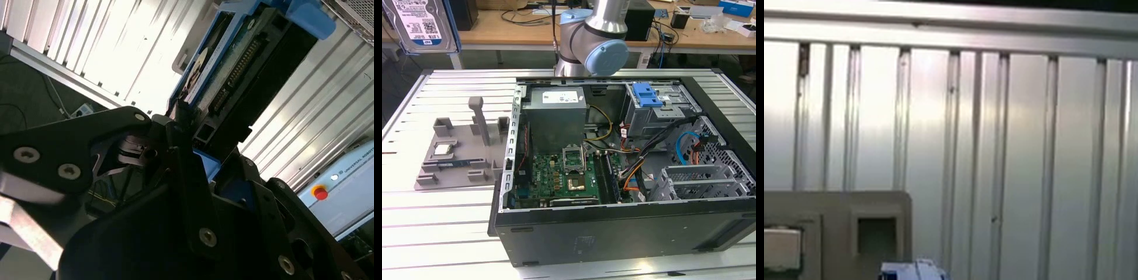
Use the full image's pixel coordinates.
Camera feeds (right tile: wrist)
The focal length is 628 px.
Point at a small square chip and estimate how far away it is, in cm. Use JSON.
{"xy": [783, 250], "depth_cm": 47.5}
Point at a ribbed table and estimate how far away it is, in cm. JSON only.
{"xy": [1096, 275], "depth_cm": 50.7}
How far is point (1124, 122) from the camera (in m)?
0.507
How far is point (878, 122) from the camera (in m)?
0.498
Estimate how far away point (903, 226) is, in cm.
48.5
